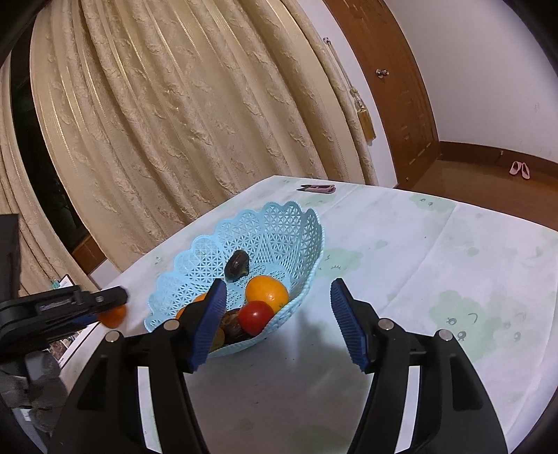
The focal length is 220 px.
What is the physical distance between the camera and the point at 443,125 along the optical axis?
59.03 inches

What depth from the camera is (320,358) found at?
0.140m

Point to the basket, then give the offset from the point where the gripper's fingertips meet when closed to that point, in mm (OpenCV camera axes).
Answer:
[279,231], offset (2, -34, 143)

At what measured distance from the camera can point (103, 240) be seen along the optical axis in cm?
55.4

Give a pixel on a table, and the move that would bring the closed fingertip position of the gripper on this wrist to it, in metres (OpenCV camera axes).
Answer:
(453, 244), offset (0.171, -0.021, 0.026)

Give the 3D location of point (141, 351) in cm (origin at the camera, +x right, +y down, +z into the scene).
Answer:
(-5.2, 4.7, 6.0)

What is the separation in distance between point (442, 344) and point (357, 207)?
0.251 metres

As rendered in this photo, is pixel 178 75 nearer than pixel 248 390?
No

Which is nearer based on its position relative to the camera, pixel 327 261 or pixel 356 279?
pixel 356 279

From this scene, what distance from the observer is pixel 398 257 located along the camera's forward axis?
0.183m

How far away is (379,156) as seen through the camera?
1.226 m

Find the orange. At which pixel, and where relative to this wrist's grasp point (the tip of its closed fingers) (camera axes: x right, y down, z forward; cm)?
(112, 316), offset (-15.7, 4.7, 1.8)

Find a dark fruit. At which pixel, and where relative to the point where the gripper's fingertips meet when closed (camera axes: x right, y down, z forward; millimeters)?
(237, 264), offset (-48, 7, 123)

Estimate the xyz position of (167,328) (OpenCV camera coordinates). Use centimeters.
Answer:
(-4.2, 3.9, 6.9)

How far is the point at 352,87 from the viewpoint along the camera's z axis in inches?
38.17

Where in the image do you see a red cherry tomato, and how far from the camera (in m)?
(255, 317), 0.154 m

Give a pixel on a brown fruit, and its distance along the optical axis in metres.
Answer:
(232, 327), 0.168 metres

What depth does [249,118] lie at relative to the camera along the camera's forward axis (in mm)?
720

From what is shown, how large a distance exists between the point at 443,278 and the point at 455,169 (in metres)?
2.100

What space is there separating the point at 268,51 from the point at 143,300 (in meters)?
0.934

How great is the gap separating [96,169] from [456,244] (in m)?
0.890

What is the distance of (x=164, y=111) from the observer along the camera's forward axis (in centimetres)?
60.0

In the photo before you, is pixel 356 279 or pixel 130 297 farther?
pixel 130 297
